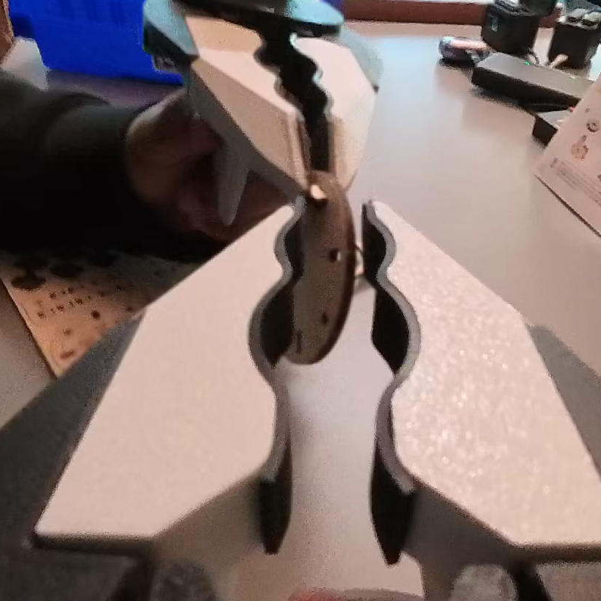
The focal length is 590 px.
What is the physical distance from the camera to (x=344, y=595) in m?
0.205

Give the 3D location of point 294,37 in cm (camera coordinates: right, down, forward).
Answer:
(-0.2, -10.0, 21.6)

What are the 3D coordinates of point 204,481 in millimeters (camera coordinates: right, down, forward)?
(-11, 21, 72)

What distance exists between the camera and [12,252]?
341 millimetres

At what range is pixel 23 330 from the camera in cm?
29.7

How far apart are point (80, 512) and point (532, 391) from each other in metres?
0.059

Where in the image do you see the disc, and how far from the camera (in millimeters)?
[322,286], 144 millimeters

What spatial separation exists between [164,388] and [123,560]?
2.4 cm

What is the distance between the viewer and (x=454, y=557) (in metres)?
0.071

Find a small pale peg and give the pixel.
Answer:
(315,192)

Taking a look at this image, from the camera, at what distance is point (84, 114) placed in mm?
314

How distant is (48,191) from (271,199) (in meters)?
0.135

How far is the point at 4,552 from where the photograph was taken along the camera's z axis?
0.066 m

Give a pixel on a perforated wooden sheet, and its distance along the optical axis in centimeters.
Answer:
[59,286], 31.9 centimeters

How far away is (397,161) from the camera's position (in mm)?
466

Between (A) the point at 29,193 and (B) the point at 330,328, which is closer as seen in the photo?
(B) the point at 330,328

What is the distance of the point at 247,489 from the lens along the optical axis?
0.071 meters

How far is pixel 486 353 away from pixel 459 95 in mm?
571
